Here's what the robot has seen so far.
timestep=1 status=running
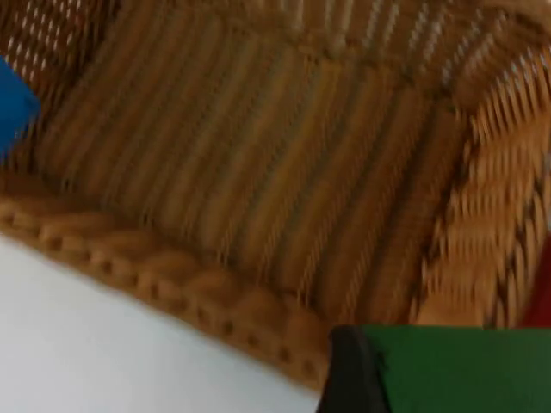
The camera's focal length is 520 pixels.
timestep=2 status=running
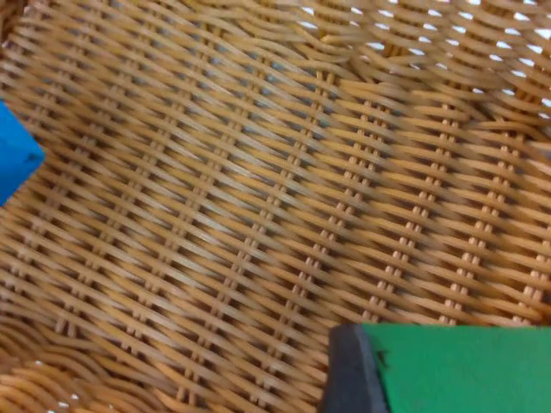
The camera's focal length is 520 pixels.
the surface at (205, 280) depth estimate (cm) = 18
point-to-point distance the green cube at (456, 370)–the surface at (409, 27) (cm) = 12
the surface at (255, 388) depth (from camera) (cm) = 17
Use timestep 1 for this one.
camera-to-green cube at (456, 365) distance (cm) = 10
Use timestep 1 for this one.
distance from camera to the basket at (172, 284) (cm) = 22
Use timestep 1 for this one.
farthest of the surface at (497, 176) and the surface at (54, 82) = surface at (54, 82)
